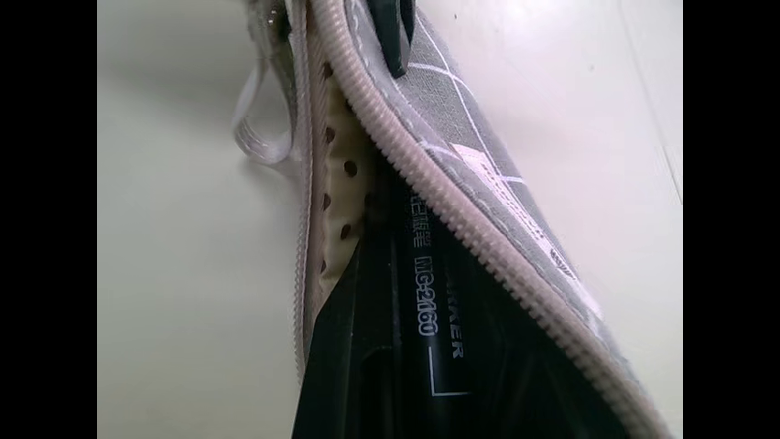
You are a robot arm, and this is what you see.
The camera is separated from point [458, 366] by 6.2 centimetres.
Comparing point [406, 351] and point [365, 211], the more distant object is point [365, 211].
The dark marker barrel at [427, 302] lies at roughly 6.8 centimetres from the camera.
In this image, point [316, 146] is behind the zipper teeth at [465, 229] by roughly 2.1 centimetres.
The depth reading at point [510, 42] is 22.7 centimetres.
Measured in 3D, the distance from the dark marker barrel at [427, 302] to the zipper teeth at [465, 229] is 1.8 centimetres.
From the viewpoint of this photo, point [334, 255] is 8.3 centimetres away.
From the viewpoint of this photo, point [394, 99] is 6.6 centimetres away.
